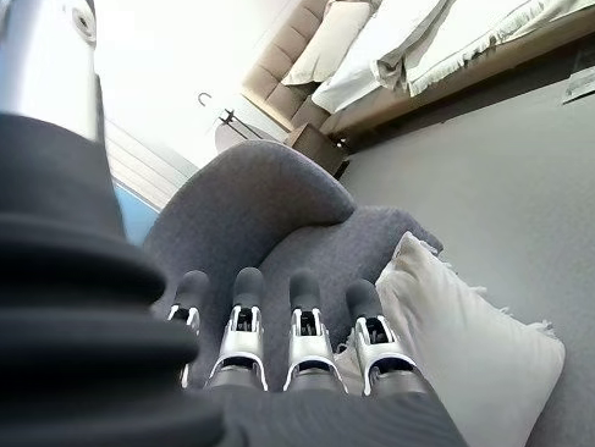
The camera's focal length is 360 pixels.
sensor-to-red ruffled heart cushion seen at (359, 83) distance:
can't see any red ruffled heart cushion
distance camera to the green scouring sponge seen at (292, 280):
green scouring sponge not found
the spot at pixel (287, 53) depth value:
2779 mm
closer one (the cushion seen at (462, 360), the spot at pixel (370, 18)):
the cushion seen at (462, 360)
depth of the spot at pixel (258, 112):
2589 mm
